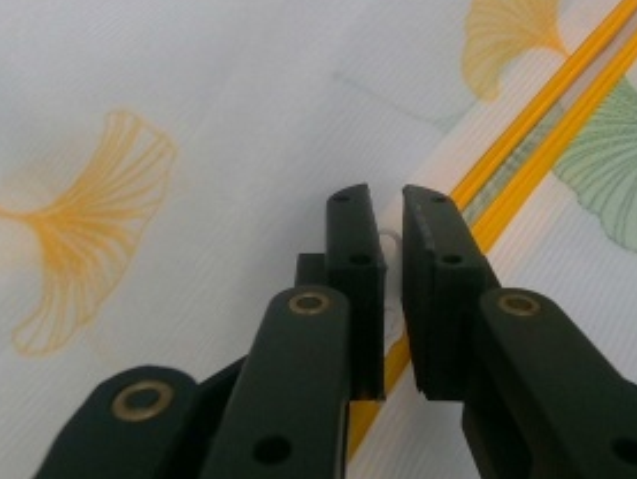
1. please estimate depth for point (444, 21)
5 inches.
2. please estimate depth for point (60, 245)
5 inches.
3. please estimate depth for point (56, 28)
5 inches.
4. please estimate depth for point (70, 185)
5 inches.
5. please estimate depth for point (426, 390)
3 inches.
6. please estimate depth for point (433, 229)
3 inches.
